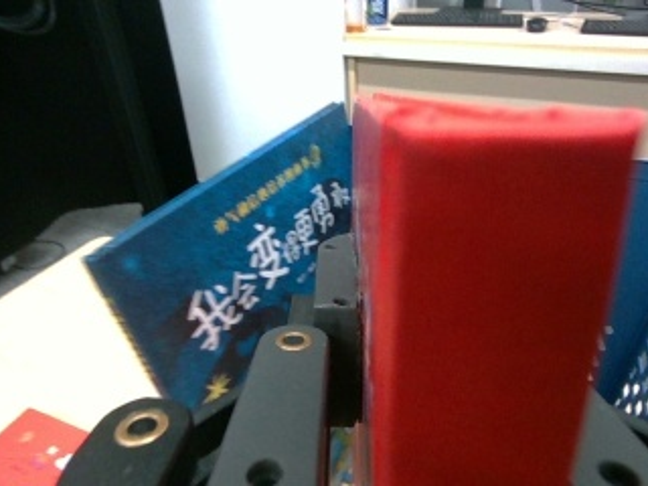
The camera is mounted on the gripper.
Q1. Work out how far the surface at (x=47, y=448) is from the camera's viewpoint. Use inches.
A1. Roughly 17.0 inches

Q2. Work out how far the surface at (x=53, y=296) is from the camera's viewpoint. Use inches.
A2. Roughly 24.6 inches

Q3. Work out how far the surface at (x=175, y=59) is from the camera's viewpoint. Use inches.
A3. Roughly 68.4 inches

Q4. Work out how far the surface at (x=434, y=92) is from the camera's viewpoint. Use inches.
A4. Roughly 54.9 inches

Q5. Work out how far the surface at (x=120, y=353) is from the camera's viewpoint. Use inches.
A5. Roughly 20.8 inches

Q6. Work out how far the surface at (x=205, y=134) is from the camera's viewpoint. Use inches.
A6. Roughly 74.8 inches

